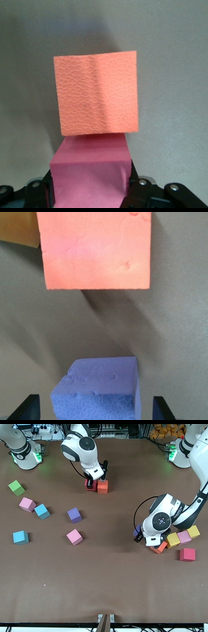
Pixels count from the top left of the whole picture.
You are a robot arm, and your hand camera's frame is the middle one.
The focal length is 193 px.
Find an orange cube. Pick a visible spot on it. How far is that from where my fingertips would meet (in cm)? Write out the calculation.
Where the fingertips would meet: pixel (96, 405), depth ~ 16.4 cm
Orange cube: pixel (98, 249), depth ~ 10.0 cm
Ahead = object depth - fingertip depth = 10.0 - 16.4 = -6.4 cm
Right of the fingertips ~ 0.5 cm
Down from the fingertips ~ -10.6 cm
Total distance = sqrt(ahead**2 + right**2 + down**2) = sqrt((-6.4)**2 + 0.5**2 + (-10.6)**2) = 12.4 cm
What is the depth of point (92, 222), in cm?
9.7
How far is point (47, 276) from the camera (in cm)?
10.9
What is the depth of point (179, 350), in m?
0.171
